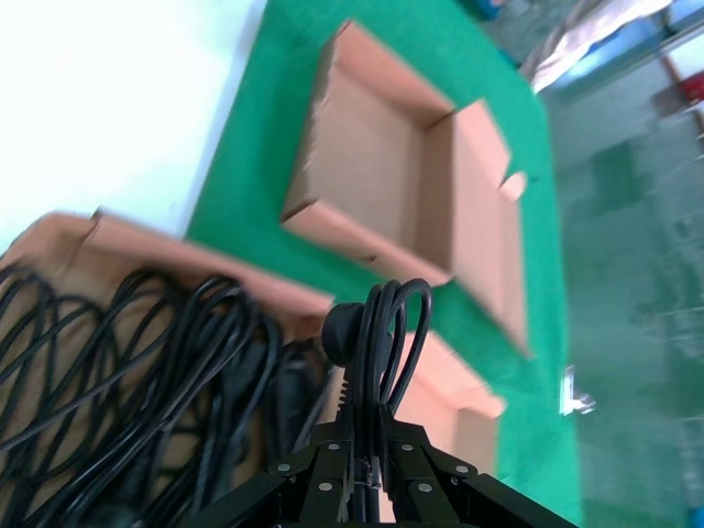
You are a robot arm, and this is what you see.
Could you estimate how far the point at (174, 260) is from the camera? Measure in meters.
0.287 m
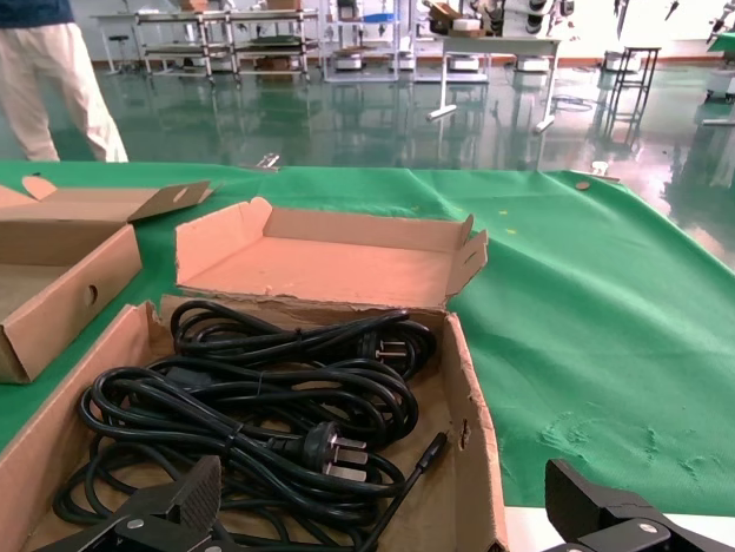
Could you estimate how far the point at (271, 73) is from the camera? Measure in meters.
4.272 m
